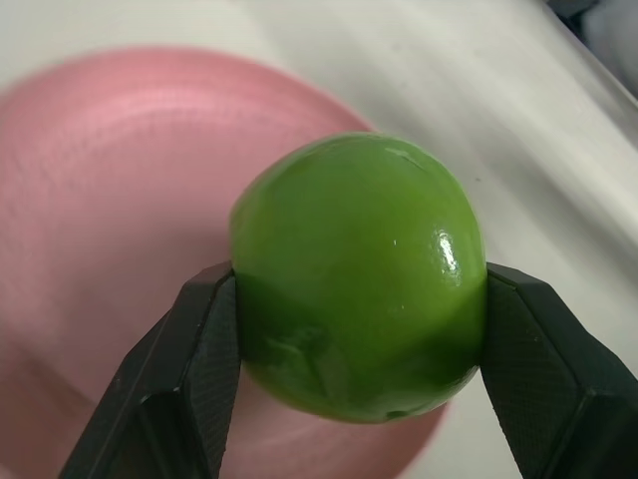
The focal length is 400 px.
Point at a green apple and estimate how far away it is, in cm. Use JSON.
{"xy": [360, 266], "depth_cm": 7.9}
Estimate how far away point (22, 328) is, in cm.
11.6
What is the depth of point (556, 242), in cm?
29.8
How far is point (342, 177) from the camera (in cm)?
8.6
